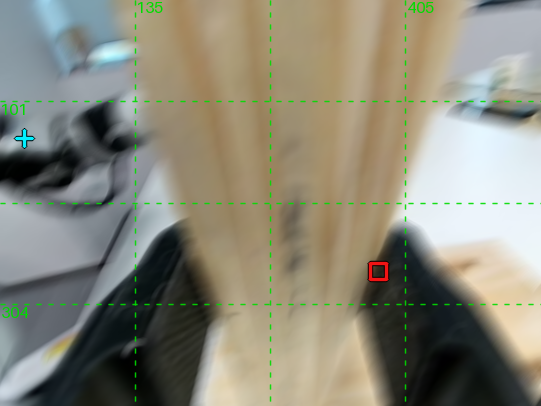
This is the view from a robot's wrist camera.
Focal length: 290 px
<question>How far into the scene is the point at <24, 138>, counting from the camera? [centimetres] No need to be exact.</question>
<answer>30</answer>
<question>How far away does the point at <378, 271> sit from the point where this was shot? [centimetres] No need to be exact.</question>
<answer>7</answer>
